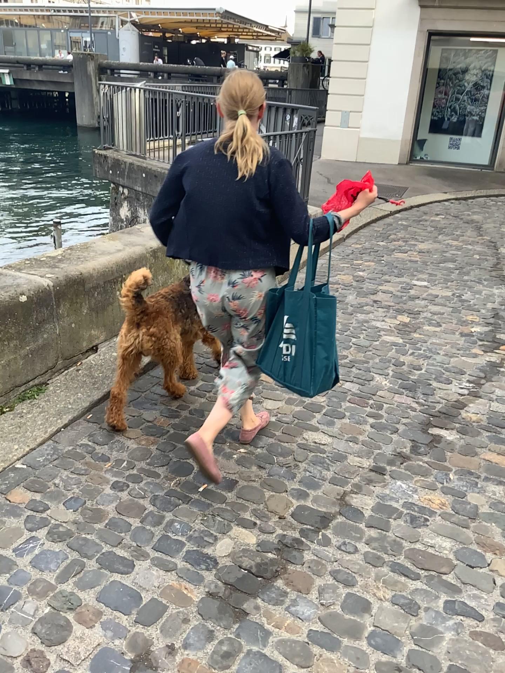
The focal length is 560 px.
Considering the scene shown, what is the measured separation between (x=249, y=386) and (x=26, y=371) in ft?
3.74

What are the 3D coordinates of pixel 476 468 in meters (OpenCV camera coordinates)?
(0.95, 0.59, 2.37)

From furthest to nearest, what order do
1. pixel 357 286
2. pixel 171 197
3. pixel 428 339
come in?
pixel 357 286, pixel 428 339, pixel 171 197

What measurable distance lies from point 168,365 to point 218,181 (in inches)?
44.0

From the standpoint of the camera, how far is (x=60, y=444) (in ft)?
8.29

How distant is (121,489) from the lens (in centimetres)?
225

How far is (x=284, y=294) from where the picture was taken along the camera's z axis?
2012 mm

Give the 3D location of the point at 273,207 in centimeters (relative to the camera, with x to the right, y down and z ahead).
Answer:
(8, -43, 196)

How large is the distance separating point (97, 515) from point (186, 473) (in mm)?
411

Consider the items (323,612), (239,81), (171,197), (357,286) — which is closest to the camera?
(323,612)

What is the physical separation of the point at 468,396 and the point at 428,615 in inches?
56.4

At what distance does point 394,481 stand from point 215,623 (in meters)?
0.96

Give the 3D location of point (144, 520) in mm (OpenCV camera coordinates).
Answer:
(-397, 711, 2078)

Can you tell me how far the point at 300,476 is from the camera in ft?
7.63

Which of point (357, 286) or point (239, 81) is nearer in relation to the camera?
point (239, 81)

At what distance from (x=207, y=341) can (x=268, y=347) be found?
1.06 feet

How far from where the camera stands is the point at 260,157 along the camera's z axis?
75.0 inches

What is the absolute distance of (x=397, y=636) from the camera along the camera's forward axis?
1653 millimetres

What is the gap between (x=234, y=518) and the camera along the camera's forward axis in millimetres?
2100

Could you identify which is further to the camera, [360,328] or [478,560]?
[360,328]

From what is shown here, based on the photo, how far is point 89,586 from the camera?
70.9 inches

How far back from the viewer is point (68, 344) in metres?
3.07

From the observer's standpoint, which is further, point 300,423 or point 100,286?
point 100,286
